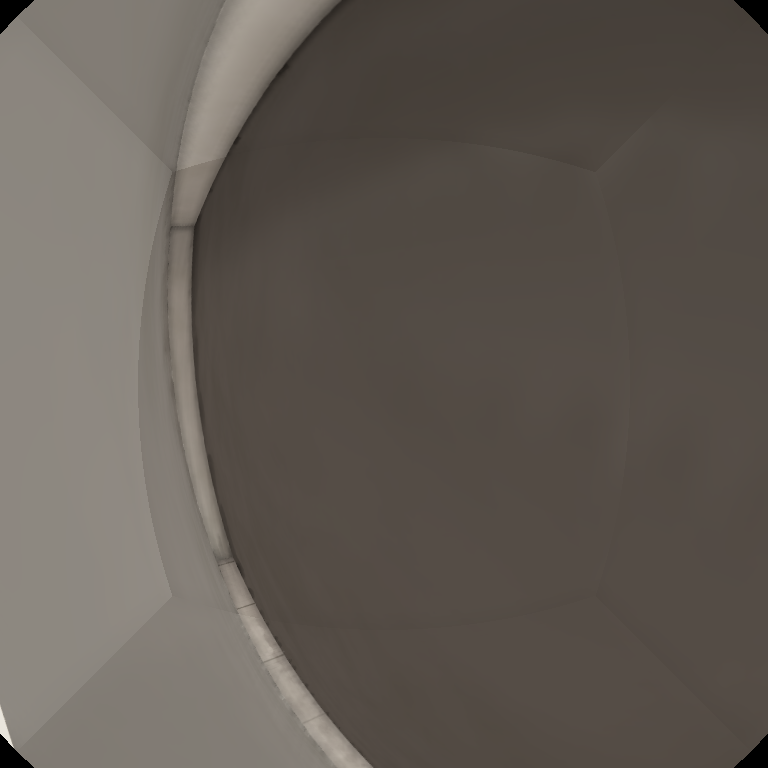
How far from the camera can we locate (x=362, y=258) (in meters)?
0.21

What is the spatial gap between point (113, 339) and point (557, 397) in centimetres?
14.6

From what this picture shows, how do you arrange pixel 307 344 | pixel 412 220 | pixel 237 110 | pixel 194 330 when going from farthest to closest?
pixel 194 330 → pixel 237 110 → pixel 307 344 → pixel 412 220

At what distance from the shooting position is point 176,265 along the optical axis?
1.36m

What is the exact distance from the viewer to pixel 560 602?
114mm

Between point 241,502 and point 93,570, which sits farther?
point 241,502

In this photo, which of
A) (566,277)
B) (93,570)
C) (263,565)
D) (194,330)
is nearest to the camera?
(93,570)

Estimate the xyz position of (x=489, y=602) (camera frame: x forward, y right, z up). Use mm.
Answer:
(152, 65, -134)

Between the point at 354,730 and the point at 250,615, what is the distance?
1.25 meters

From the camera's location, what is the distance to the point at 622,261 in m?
0.09

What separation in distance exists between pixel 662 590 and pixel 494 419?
0.389 ft

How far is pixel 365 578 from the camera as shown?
0.27 metres

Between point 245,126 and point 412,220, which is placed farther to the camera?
point 245,126

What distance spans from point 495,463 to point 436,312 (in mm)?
84

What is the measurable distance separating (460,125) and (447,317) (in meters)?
0.11

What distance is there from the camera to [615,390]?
0.10 m

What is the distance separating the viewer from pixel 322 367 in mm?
272

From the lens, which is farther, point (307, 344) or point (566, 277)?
point (307, 344)

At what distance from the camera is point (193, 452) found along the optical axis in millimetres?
1668

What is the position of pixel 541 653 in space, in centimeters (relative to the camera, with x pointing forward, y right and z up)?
(12.0, 9.4, -16.0)

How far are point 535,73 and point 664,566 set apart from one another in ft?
0.74

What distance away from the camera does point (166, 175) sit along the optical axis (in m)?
0.20

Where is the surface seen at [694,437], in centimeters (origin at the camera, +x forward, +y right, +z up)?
(7.0, 10.9, -1.9)
